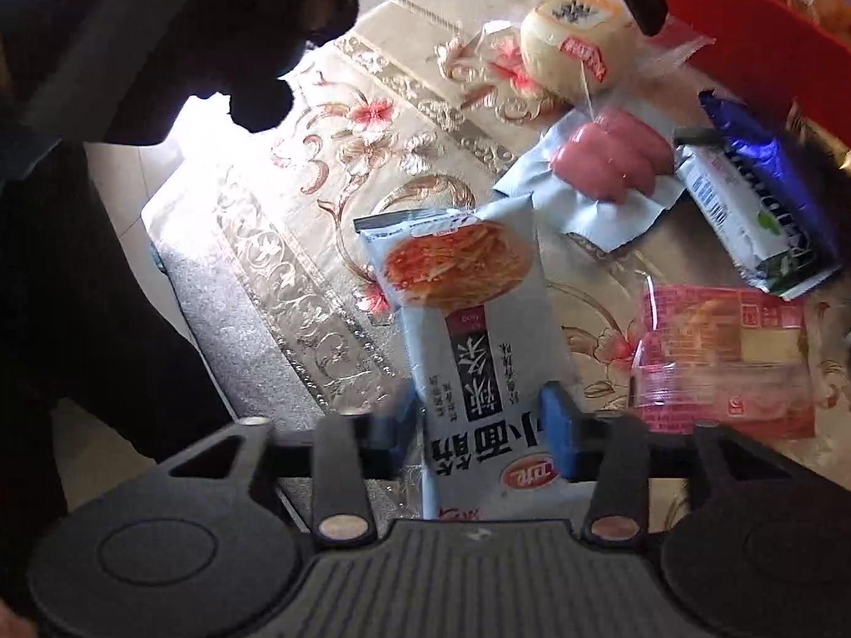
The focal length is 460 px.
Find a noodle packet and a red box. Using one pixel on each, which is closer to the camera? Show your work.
Noodle packet: at (462, 276), depth ≈ 12.7 cm
Red box: at (769, 53), depth ≈ 17.7 cm
Depths: 12.7 < 17.7
Answer: noodle packet
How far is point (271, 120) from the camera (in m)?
0.110
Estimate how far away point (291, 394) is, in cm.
18.2
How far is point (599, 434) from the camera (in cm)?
9.3
